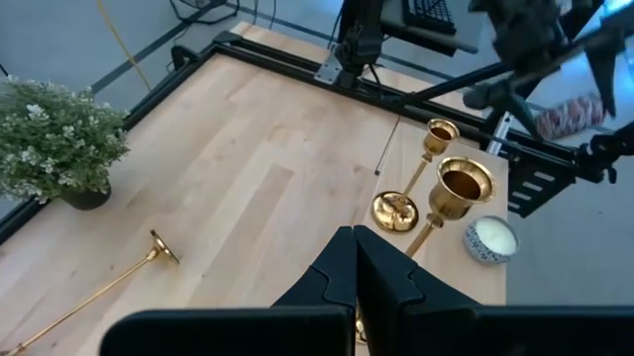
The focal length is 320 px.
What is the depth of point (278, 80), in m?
0.821
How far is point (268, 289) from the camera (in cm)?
50.3
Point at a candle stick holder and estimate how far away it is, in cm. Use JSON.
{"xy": [159, 250], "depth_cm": 47.2}
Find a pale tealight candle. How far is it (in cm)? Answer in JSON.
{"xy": [496, 236], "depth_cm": 41.8}
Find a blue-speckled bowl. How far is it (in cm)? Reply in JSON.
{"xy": [478, 250], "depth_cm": 40.1}
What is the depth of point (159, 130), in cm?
66.6
